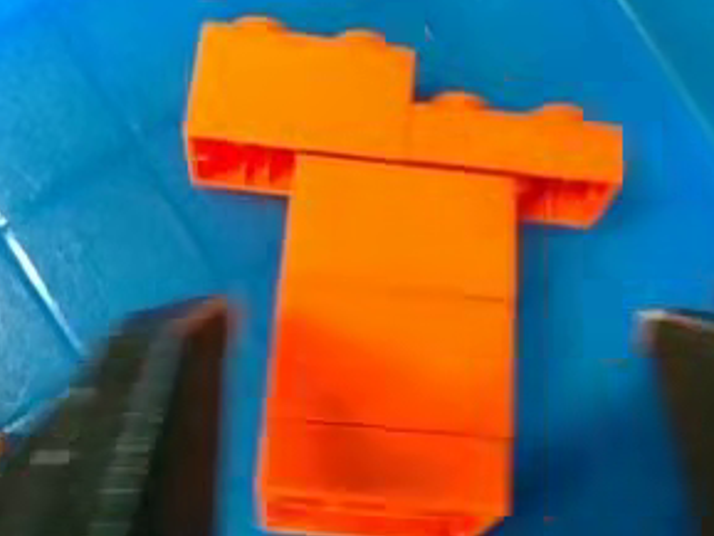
Prompt: So how far away from us is the spot at pixel (198, 253) in this picture?
[a] 64 millimetres
[b] 139 millimetres
[c] 29 millimetres
Response: [b] 139 millimetres

Prompt: What depth does the camera see the spot at pixel (450, 1) at?
[a] 295 millimetres
[b] 151 millimetres
Response: [b] 151 millimetres

Prompt: I'm wondering how far the spot at pixel (450, 1) is from the spot at pixel (567, 55). Use millimeters.
Response: 20 millimetres

Prompt: How far does the spot at pixel (567, 55) lie from the point of view of this shot?
[a] 242 millimetres
[b] 150 millimetres
Response: [b] 150 millimetres

Prompt: Where along the depth axis is the spot at pixel (613, 90), counting from the camera?
[a] 150 millimetres
[b] 73 millimetres
[c] 305 millimetres
[d] 36 millimetres
Response: [a] 150 millimetres

Prompt: What is the depth value of the spot at pixel (139, 184)?
[a] 141 millimetres
[b] 209 millimetres
[c] 310 millimetres
[d] 95 millimetres
Response: [a] 141 millimetres

